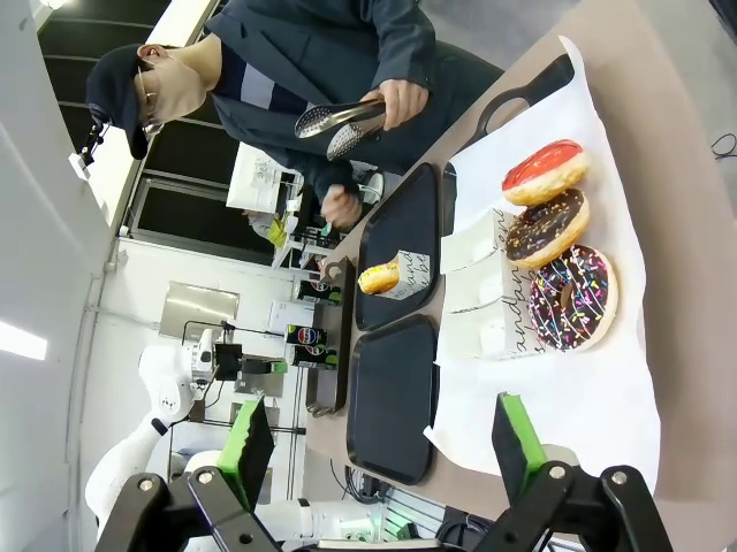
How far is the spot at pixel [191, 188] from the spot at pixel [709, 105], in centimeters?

424.5 cm

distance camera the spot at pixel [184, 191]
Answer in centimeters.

383.2 cm

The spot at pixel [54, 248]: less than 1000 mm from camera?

no

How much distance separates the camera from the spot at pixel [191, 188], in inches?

151.8 in

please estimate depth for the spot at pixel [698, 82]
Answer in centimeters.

24.8 cm

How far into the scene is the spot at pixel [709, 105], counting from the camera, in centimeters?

23.8 cm

